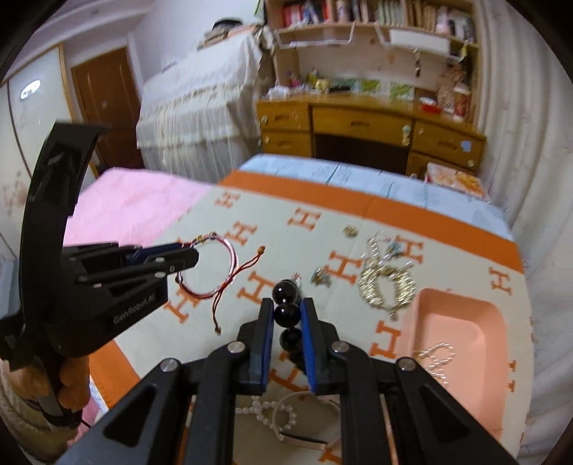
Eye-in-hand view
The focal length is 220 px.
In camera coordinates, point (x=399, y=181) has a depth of 42.9cm.
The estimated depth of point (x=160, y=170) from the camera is 182.7cm.
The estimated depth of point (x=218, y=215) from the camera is 40.1cm.
